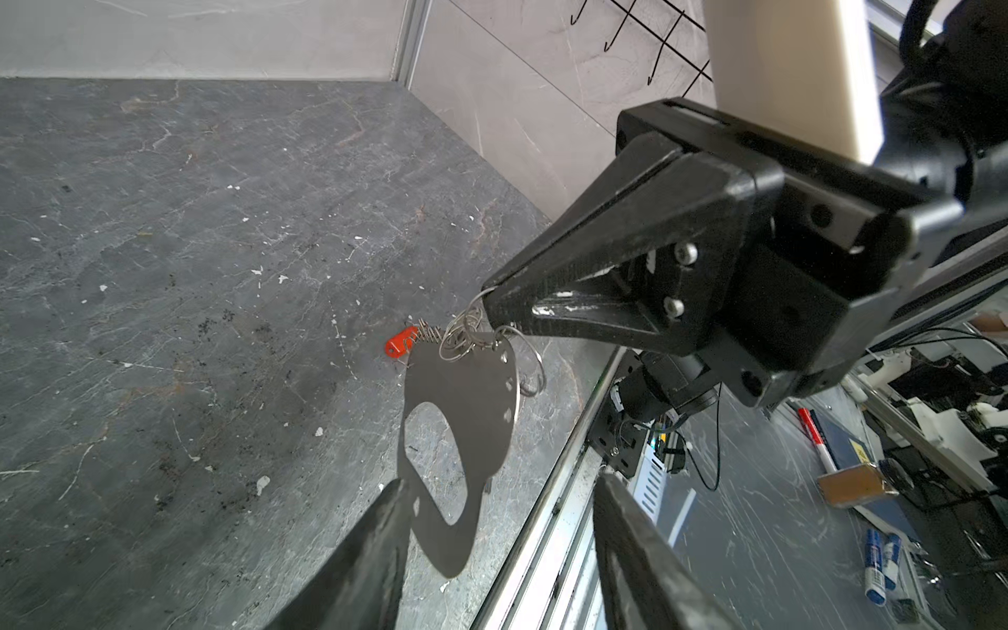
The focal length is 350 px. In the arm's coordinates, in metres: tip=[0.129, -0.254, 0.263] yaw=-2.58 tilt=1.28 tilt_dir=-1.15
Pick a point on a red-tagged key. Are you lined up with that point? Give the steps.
Red-tagged key: pixel (397, 346)
Spot straight below the gripper: (355, 614)
Error right in the picture: about -0.015 m, after correcting for the viewing angle (in raw pixels, the point is right of the landing spot)
Error up in the picture: about 0.216 m
Picture right, in the arm's axes = (cos(yaw), sin(yaw)) = (cos(-2.58), sin(-2.58)) = (-0.846, -0.533)
Picture up, in the arm's axes = (-sin(yaw), cos(yaw)) = (0.533, -0.846)
Move = error right * picture right + error up * picture up = -0.015 * (-0.846, -0.533) + 0.216 * (0.533, -0.846) = (0.128, -0.175) m
New position = tip + move = (0.129, -0.254) + (0.128, -0.175) = (0.257, -0.429) m
Length of the move = sqrt(0.128^2 + (-0.175)^2) = 0.217 m
Lined up (within 0.02 m)? 0.217 >= 0.02, so no
